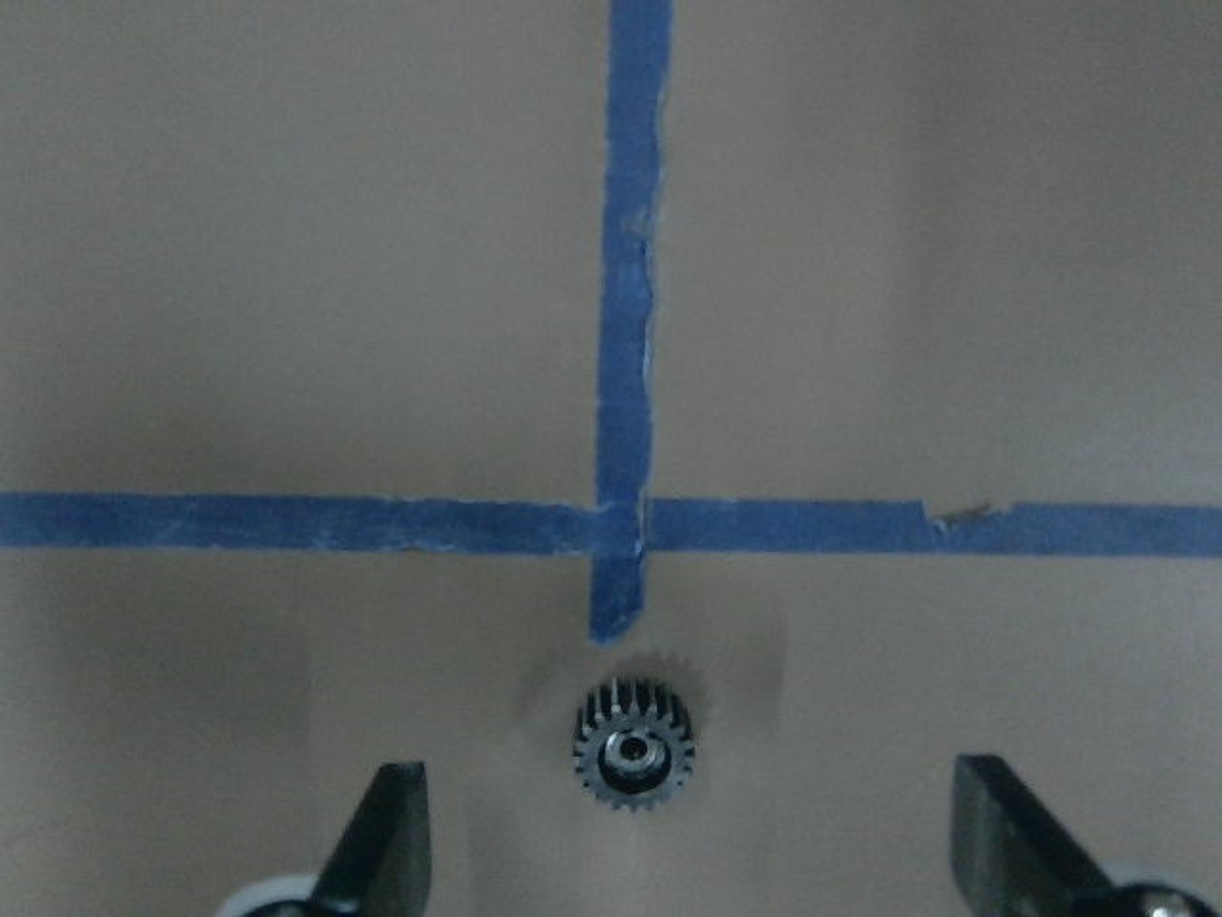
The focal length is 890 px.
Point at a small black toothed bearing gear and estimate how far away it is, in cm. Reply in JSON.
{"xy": [634, 746], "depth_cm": 16.3}
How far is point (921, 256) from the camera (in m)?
0.150
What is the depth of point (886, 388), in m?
0.155
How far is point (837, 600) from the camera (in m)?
0.163
